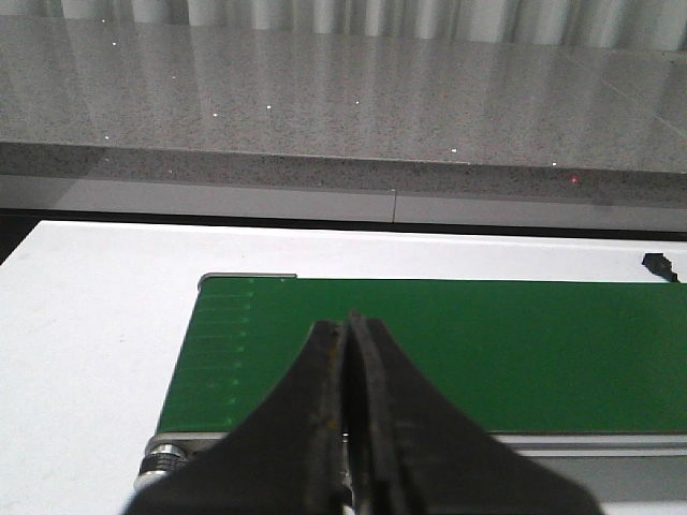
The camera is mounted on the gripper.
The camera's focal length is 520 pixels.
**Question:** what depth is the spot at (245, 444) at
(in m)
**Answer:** 0.068 m.

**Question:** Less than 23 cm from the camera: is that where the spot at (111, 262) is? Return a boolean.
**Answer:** False

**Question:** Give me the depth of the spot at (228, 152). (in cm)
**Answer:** 58.1 cm.

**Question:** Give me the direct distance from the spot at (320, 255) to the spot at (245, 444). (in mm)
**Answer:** 521 mm.

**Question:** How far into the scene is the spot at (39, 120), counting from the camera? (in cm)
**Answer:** 63.1 cm.

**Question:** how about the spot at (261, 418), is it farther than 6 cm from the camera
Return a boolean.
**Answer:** True

